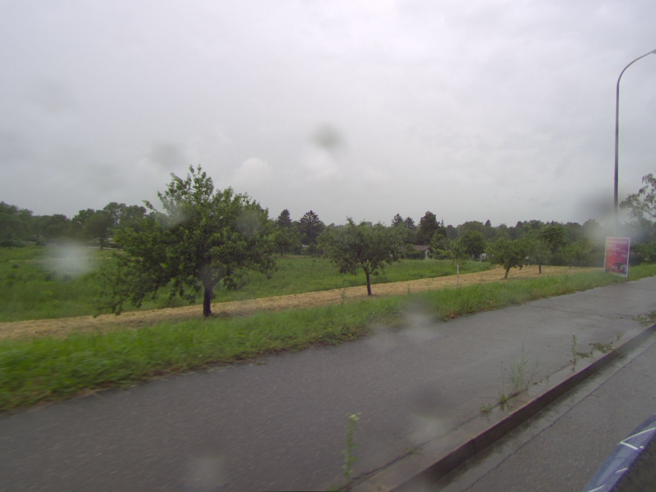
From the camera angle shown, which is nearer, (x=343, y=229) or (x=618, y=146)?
(x=618, y=146)

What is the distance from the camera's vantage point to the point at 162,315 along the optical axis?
1971 centimetres

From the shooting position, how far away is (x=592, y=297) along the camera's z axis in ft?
35.0

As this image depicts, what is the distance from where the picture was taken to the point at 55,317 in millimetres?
22252

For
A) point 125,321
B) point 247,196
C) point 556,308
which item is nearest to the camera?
point 556,308

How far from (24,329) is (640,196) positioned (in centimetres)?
8308

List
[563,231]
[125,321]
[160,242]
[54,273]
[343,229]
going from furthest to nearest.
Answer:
[563,231]
[54,273]
[343,229]
[125,321]
[160,242]

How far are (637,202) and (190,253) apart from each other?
79711mm

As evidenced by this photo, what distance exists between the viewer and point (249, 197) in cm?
2021

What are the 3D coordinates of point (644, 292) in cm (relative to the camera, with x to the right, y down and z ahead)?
(890, 127, 1199)

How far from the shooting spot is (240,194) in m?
17.9

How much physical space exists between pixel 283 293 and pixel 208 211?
64.8 ft

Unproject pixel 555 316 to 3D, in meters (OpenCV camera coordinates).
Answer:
(4.15, 1.24, 7.69)

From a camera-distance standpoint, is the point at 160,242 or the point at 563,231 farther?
the point at 563,231

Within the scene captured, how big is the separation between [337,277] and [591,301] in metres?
35.2

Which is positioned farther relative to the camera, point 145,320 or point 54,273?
point 54,273

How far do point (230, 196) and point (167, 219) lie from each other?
3.31 meters

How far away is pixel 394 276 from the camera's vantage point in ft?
154

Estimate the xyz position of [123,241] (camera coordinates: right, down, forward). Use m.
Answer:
(-8.02, -0.18, 15.50)

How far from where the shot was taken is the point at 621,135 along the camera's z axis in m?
17.1

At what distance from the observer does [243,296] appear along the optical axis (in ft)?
106

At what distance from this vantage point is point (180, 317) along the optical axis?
18.3m

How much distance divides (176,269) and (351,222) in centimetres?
1175
